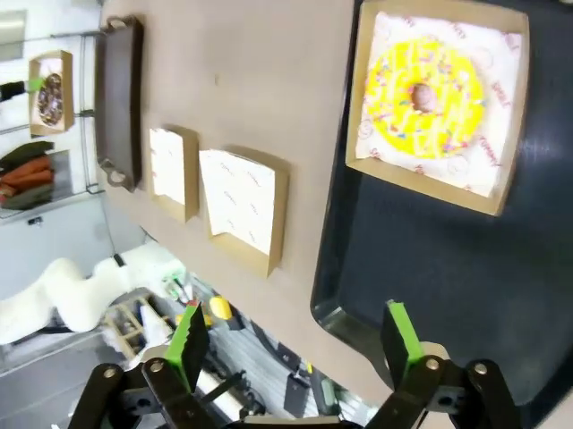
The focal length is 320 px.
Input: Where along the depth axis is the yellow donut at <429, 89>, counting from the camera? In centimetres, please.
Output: Somewhere near 20.1 cm.
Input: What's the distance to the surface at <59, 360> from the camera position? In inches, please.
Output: Estimated at 115.8 in.
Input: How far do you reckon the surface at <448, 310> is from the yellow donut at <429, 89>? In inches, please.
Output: The distance is about 7.8 in.
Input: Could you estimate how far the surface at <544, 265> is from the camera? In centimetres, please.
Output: The camera is 20.1 cm from the surface at <544, 265>.
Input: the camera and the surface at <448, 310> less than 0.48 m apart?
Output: Yes.
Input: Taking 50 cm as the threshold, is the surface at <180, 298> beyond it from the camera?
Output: Yes.
